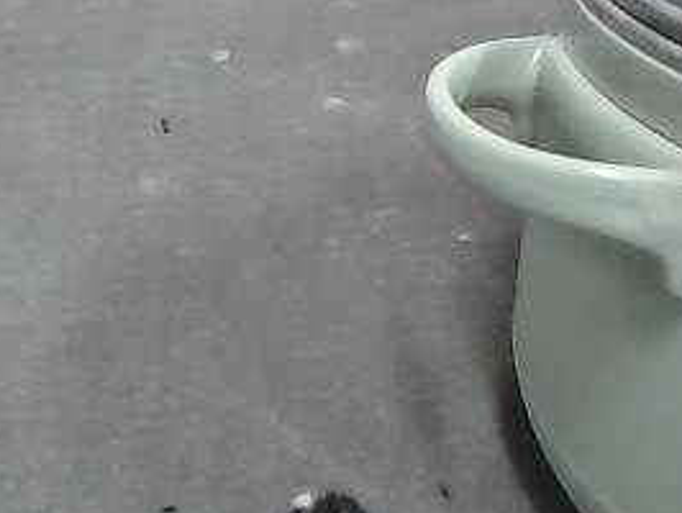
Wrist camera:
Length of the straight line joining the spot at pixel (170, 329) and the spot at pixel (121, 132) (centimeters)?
15.5
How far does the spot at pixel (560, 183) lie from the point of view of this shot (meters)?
0.202
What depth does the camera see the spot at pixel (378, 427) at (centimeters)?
33.5
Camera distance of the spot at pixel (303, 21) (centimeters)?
61.6
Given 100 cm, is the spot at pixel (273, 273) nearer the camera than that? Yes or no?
Yes.
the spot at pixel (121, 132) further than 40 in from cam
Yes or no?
No.
